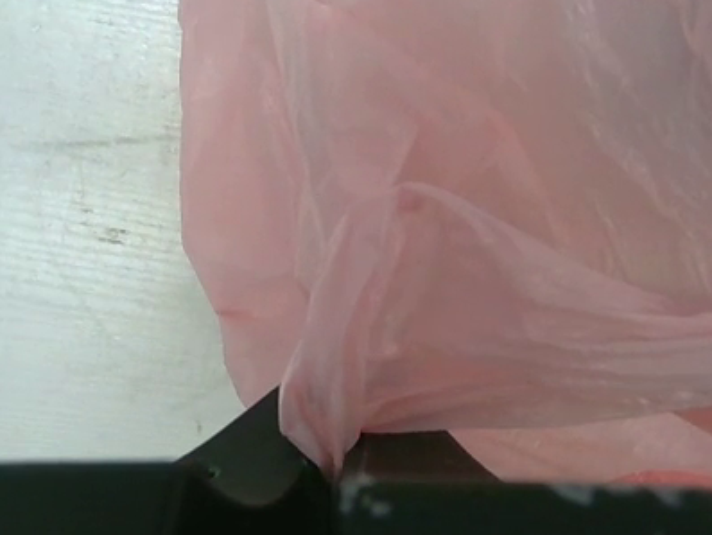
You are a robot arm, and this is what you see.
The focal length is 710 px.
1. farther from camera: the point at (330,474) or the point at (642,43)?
the point at (642,43)
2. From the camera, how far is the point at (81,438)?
27.5cm
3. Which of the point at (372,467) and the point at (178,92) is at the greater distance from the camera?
the point at (178,92)
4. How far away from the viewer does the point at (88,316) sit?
26.3cm
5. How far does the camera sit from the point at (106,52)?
24.0cm
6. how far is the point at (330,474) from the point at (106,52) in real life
20.4cm
